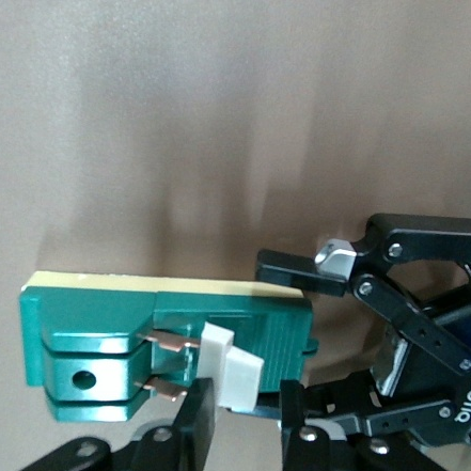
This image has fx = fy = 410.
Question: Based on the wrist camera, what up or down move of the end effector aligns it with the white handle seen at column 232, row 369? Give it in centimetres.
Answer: 2.0 cm up

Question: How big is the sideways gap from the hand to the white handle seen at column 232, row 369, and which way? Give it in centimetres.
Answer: 0.4 cm to the left

